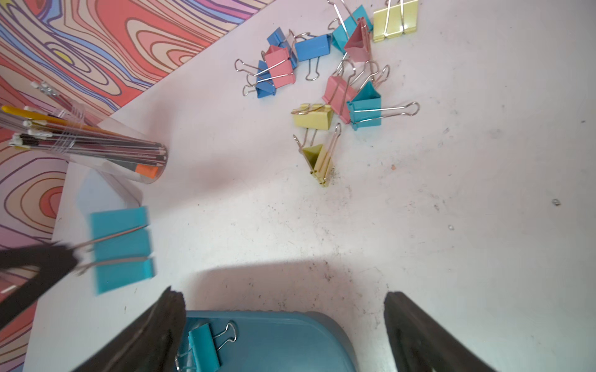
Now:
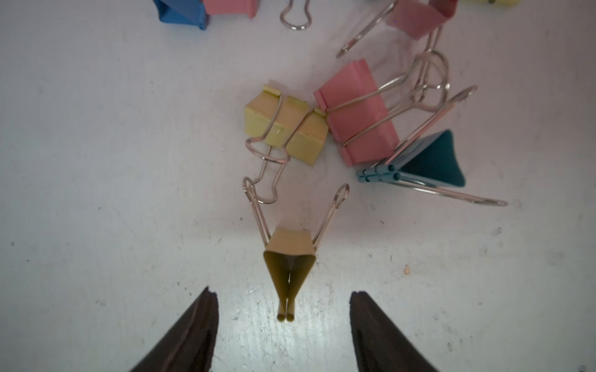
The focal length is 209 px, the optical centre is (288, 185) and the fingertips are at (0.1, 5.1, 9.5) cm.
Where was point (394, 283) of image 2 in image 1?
[387, 176]
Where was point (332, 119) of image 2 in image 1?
[332, 105]
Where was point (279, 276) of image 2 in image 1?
[309, 157]
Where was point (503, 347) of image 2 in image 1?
[477, 199]
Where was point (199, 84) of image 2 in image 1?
[274, 115]
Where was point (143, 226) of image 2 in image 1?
[252, 181]
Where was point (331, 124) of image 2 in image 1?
[333, 108]
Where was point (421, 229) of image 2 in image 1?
[396, 143]
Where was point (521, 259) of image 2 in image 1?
[469, 141]
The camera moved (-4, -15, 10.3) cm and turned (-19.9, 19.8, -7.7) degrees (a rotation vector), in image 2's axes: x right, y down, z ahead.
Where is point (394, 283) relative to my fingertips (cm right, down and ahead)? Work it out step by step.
Match in image 1: (387, 176)
Lens distortion: small
Without the rotation = (387, 176) rotated by (19.9, -19.8, 7.7) degrees = (317, 112)
Parallax in y = 112 - 283 = -171 px
Pixels from centre = 112 - 185 = -73 px
Depth = (focal length * move down - pixels from centre * move ahead) / parallax = (209 * (-15) - (-73) * 10.3) / (-171) = (-3135 - (-751.9)) / (-171) = -2383.1 / (-171) = 13.9 cm
Right of the camera: about 7.0 cm
Down from the camera: about 6.1 cm
From the fingertips = (right, down, depth) - fingertips = (7.0, 6.1, 13.9) - (0.1, 5.1, 9.5) = (6.9, 1.0, 4.4) cm
Is that point where the fingertips would close? no
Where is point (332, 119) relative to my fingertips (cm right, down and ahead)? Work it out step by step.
Match in image 1: (332, 105)
Lens distortion: small
Without the rotation = (332, 105) rotated by (19.9, -19.8, 7.7) degrees = (278, 11)
Parallax in y = 11 - 119 = -108 px
Pixels from centre = 11 - 185 = -174 px
Depth = (focal length * move down - pixels from centre * move ahead) / parallax = (209 * (-15) - (-174) * 10.3) / (-108) = (-3135 - (-1792.2)) / (-108) = -1342.8 / (-108) = 12.4 cm
Right of the camera: about 2.6 cm
Down from the camera: about -3.7 cm
From the fingertips = (right, down, depth) - fingertips = (2.6, -3.7, 12.4) - (0.1, 5.1, 9.5) = (2.5, -8.8, 2.9) cm
Is that point where the fingertips would close? no
